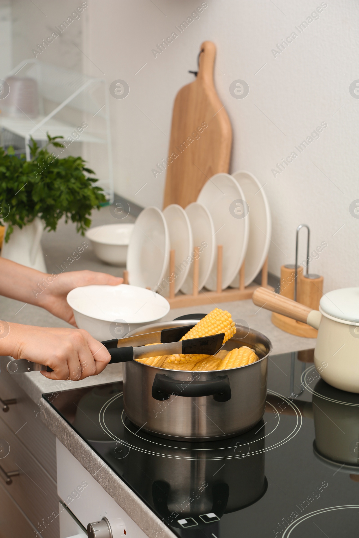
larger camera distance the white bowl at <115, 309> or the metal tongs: The white bowl.
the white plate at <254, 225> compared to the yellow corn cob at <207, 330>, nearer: The yellow corn cob.
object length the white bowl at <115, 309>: 5.8 inches.
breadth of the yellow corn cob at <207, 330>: 1.6 inches.
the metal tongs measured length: 10.5 inches.
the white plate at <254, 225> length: 7.9 inches.
